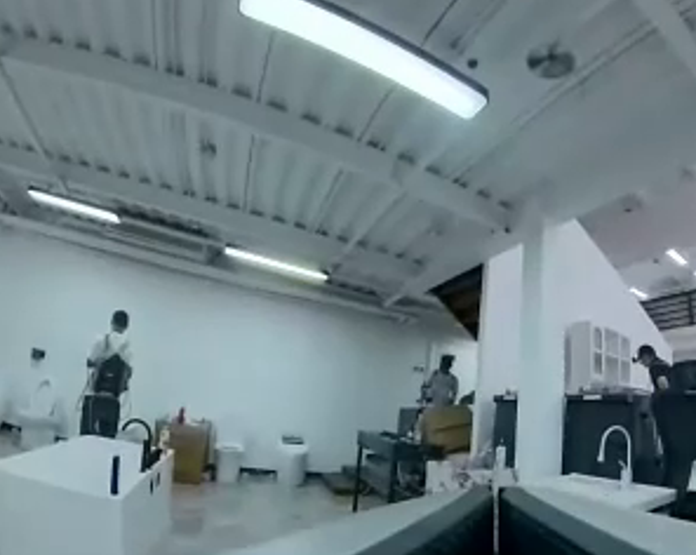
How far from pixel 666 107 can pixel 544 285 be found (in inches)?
53.60

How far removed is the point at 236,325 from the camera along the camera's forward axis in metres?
4.709

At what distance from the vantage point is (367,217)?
3.256 m

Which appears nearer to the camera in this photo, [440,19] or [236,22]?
[440,19]

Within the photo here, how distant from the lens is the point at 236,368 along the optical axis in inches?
179.93

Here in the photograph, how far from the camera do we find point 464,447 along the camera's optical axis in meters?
2.841

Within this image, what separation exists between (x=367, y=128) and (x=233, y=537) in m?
3.029

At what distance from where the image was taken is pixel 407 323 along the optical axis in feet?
17.700

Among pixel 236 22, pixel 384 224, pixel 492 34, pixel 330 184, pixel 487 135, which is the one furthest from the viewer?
pixel 384 224

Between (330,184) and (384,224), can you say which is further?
(384,224)

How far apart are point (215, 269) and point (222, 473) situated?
7.709 ft

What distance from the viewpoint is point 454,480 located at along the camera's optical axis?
1.777m

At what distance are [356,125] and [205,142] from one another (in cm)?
125.8

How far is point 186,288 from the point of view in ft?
15.239

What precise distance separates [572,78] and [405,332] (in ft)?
14.185

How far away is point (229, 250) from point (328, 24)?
292.6 centimetres

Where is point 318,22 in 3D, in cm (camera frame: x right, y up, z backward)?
(-18.0, 100.6, -134.0)

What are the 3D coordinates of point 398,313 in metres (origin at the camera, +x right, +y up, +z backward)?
(0.708, -0.523, -5.149)

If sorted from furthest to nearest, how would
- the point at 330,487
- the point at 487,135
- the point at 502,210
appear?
the point at 330,487, the point at 502,210, the point at 487,135

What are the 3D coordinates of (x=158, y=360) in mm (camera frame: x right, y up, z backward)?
(-2299, -927, -4309)

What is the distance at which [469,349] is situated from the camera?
5.347 meters

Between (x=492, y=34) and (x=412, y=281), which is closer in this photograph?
(x=492, y=34)

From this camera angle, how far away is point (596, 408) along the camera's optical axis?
1668mm
